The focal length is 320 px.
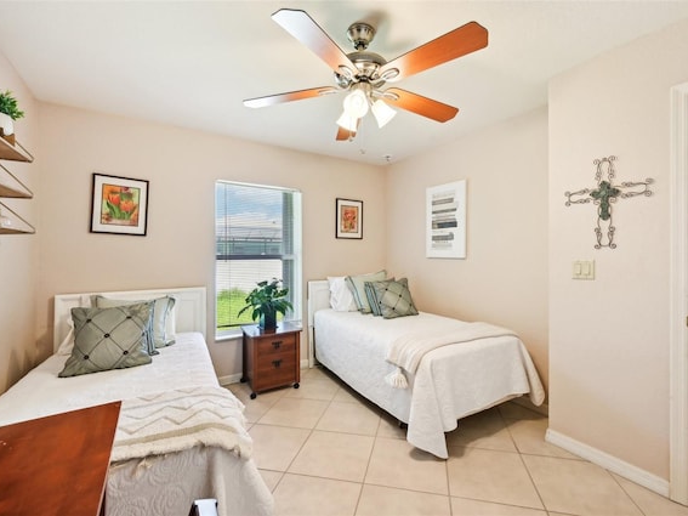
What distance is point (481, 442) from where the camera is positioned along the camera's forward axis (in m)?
2.14

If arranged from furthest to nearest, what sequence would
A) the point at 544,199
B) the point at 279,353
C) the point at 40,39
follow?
1. the point at 279,353
2. the point at 544,199
3. the point at 40,39

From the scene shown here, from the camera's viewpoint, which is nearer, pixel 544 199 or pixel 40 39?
pixel 40 39

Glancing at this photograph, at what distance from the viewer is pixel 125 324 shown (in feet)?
6.87

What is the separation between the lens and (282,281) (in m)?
3.57

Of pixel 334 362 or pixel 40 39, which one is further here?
pixel 334 362

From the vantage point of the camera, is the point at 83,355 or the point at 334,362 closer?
the point at 83,355

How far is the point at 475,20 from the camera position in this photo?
154 centimetres

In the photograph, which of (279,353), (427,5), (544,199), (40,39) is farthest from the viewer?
(279,353)

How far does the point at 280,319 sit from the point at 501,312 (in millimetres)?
2279

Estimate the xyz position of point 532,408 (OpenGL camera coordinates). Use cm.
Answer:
(157, -125, -255)

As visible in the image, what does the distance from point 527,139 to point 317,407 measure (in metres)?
2.84

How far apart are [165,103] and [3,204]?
1234 mm

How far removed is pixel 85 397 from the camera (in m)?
1.61

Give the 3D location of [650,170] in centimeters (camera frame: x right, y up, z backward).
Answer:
(166, 47, -162)

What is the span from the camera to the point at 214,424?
4.22 feet

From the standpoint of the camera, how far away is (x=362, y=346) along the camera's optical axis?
8.65 feet

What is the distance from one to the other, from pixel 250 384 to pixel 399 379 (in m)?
1.54

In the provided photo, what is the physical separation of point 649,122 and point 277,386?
3.29m

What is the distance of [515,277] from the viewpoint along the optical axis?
8.69ft

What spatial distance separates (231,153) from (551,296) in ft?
9.99

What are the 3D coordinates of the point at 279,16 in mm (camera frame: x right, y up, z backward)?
(-227, 867, -1147)

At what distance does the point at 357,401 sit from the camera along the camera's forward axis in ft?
9.18
